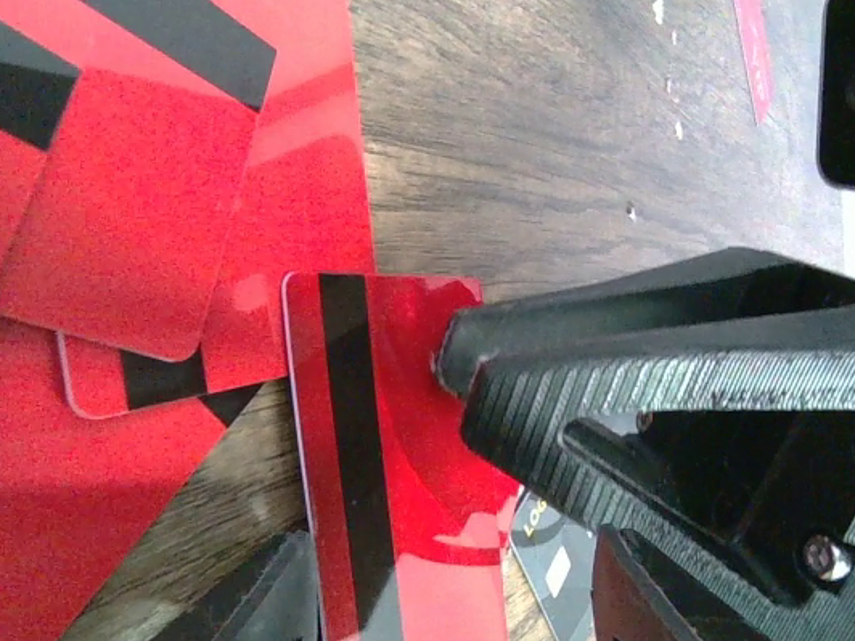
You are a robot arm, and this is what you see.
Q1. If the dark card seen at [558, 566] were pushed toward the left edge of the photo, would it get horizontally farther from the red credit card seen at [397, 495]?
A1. No.

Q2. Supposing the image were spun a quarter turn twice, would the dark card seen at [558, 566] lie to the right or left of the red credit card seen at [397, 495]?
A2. Left.

